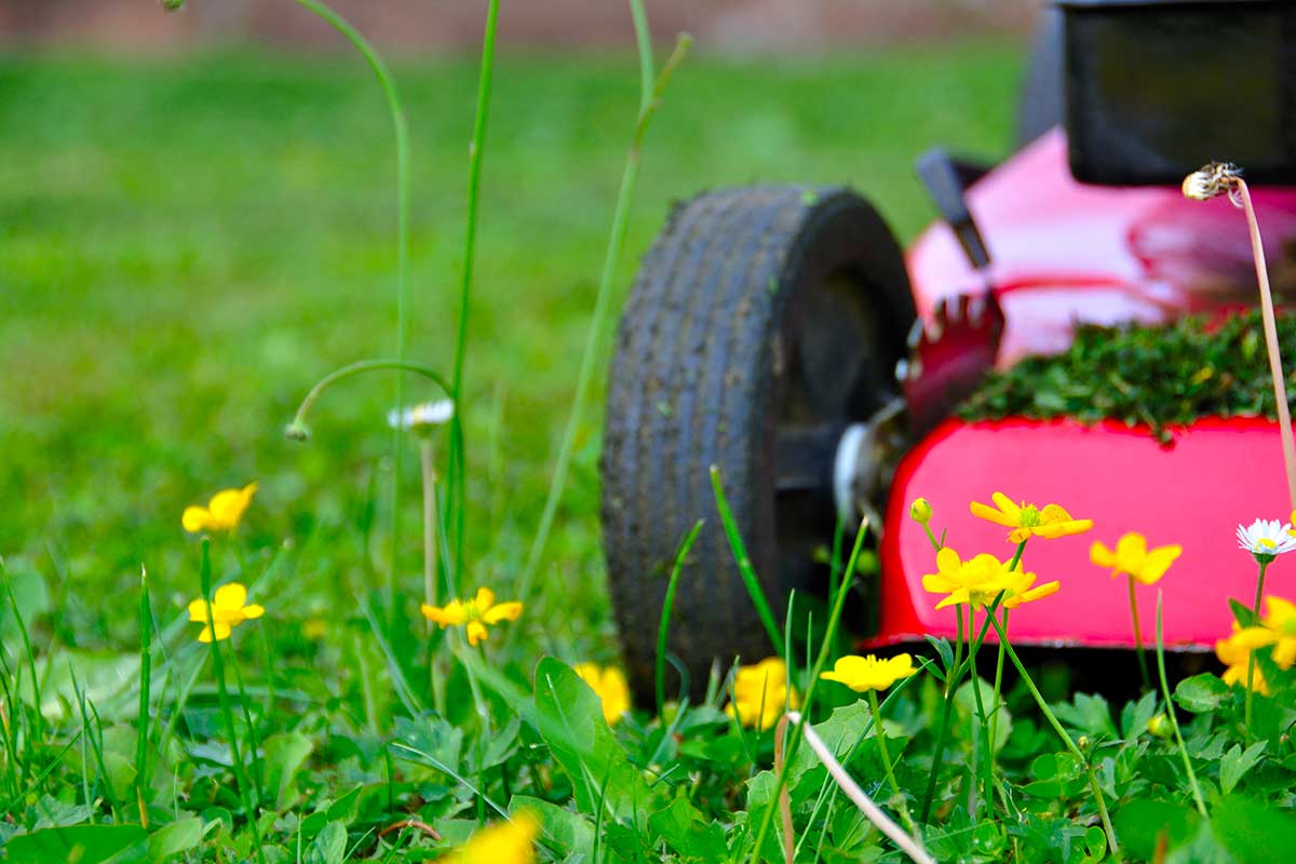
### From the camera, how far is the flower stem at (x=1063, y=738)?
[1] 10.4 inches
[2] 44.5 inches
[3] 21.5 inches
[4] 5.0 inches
[3]

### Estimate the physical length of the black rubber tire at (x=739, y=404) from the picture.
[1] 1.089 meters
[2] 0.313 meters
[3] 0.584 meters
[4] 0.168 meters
[4]

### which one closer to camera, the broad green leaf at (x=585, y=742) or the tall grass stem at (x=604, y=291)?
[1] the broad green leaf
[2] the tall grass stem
[1]

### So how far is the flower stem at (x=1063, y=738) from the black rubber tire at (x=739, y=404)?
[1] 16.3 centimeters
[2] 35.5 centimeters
[1]

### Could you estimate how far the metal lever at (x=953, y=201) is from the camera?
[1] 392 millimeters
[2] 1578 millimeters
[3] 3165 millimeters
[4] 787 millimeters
[4]

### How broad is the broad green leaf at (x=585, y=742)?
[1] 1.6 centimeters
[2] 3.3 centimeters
[1]

